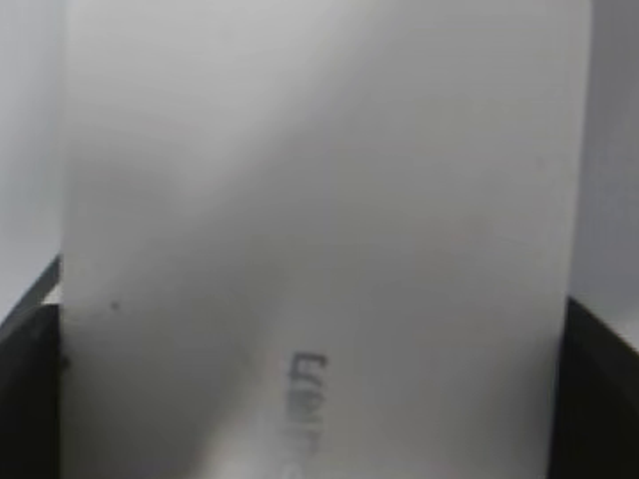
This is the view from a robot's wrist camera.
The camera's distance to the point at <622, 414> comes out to 0.089m.
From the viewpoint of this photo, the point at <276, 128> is 0.101m away.
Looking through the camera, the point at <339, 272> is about 0.103m away.
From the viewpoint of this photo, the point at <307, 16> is 0.098m away.
